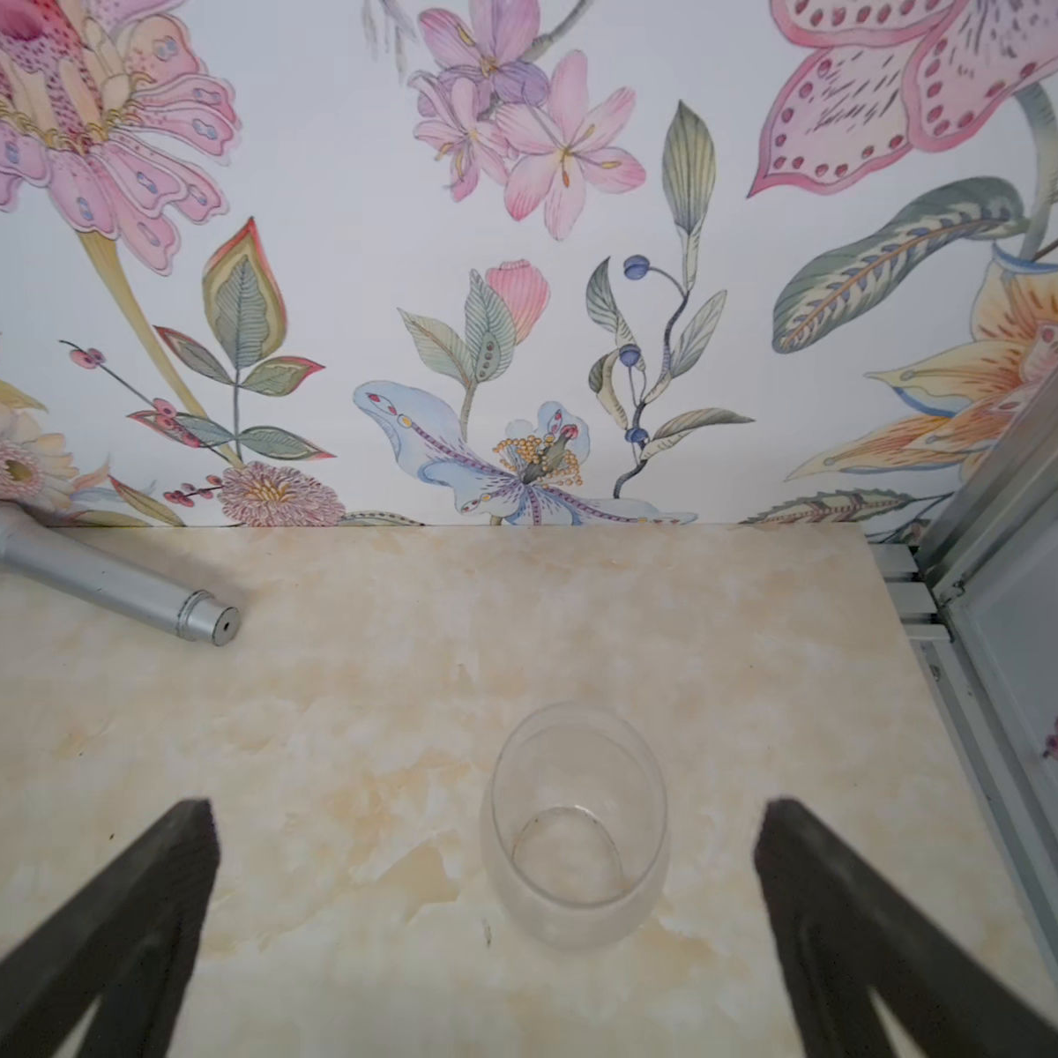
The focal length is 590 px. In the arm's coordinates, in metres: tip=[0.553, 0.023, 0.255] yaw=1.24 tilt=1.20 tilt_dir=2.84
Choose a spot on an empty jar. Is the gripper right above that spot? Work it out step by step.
Empty jar: at (571, 823)
Spot straight below the gripper: (519, 997)
Offset right in the image ≈ 0.029 m
Offset up in the image ≈ 0.068 m
Image right, in the arm's axes = (cos(yaw), sin(yaw)) = (cos(1.24), sin(1.24)) = (0.325, 0.946)
Image up, in the arm's axes = (-sin(yaw), cos(yaw)) = (-0.946, 0.325)
Move = offset right × image right + offset up × image up = 0.029 × (0.325, 0.946) + 0.068 × (-0.946, 0.325) = (-0.055, 0.050) m
New position = tip + move = (0.553, 0.023) + (-0.055, 0.050) = (0.498, 0.073) m
Distance to move = √((-0.055)² + 0.050²) = 0.074 m
Lined up (within 0.02 m)? 0.074 ≥ 0.02, so no
